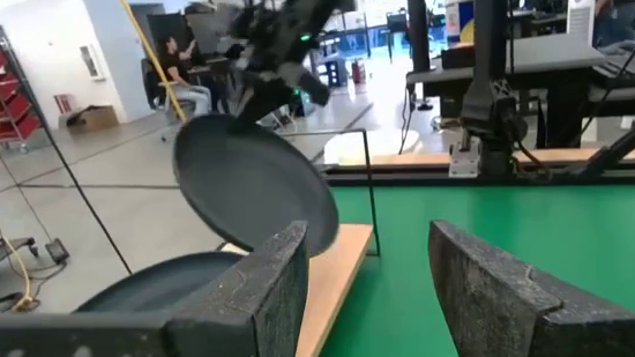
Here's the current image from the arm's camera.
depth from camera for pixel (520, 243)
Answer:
48 cm.
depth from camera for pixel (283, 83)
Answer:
43 cm.
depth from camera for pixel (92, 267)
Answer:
235 cm.
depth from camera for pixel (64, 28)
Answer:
555 cm.
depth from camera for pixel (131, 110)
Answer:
602 cm.
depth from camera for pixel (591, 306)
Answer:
6 cm.
